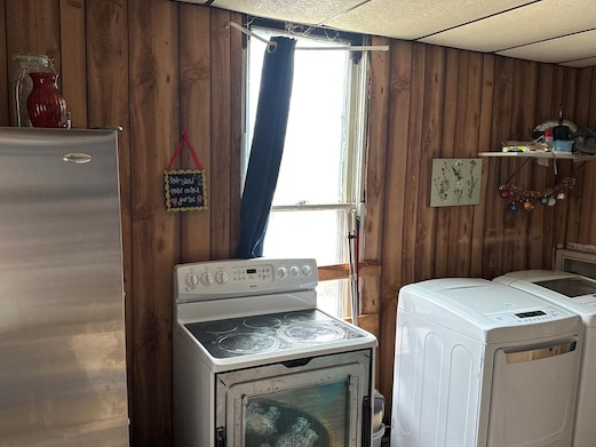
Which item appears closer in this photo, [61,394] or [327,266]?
[61,394]

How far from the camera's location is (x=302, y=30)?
8.86 ft

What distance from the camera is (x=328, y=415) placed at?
84.8 inches

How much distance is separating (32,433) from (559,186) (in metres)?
3.26

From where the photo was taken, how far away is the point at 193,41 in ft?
7.79

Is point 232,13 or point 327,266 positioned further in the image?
point 327,266

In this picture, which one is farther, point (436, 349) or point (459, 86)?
point (459, 86)

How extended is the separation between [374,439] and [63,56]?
234cm

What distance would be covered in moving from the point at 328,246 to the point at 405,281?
21.3 inches

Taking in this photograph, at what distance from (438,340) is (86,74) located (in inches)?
79.0

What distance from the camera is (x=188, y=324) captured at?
7.71 ft

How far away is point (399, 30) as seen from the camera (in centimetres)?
270

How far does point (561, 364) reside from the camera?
8.26 feet

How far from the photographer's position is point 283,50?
8.09 ft

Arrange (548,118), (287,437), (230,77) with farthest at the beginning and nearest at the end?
(548,118), (230,77), (287,437)

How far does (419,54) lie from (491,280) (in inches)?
55.9

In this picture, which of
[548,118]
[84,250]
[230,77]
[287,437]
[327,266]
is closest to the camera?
[84,250]

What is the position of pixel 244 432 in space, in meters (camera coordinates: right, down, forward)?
(-0.20, 0.79, 1.99)

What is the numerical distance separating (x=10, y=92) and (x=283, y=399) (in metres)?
1.59

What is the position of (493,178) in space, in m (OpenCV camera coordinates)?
(1.25, -0.28, 3.40)

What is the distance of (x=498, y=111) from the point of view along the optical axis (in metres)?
3.33

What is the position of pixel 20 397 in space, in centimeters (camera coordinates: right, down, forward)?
(-86, 54, 164)

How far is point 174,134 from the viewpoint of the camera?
2389 mm
